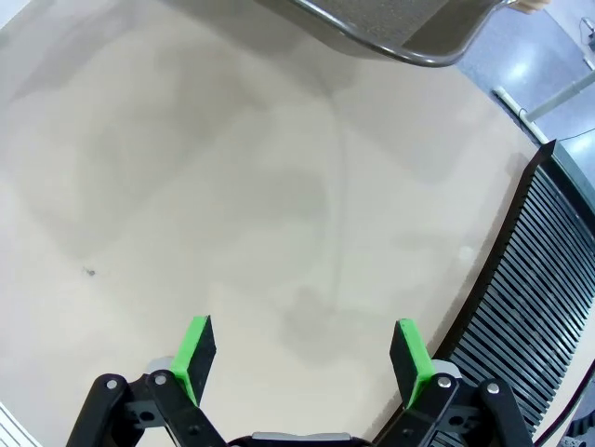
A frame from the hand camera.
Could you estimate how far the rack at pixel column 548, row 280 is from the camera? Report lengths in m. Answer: 0.286 m
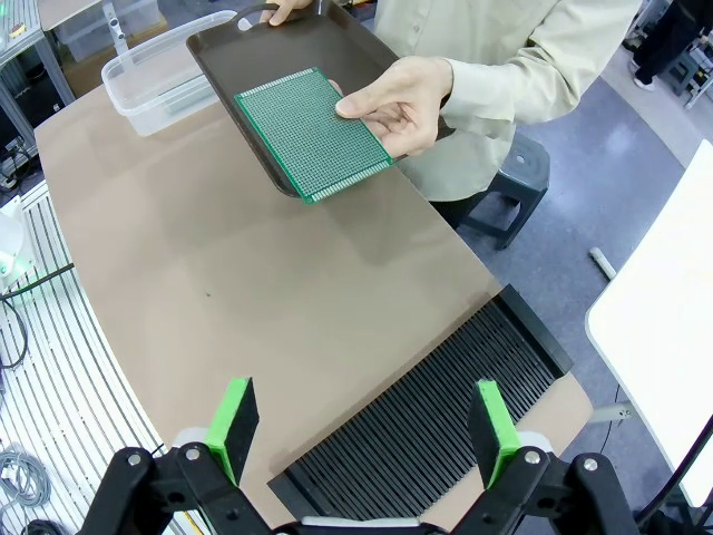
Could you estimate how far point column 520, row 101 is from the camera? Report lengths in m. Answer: 0.464 m
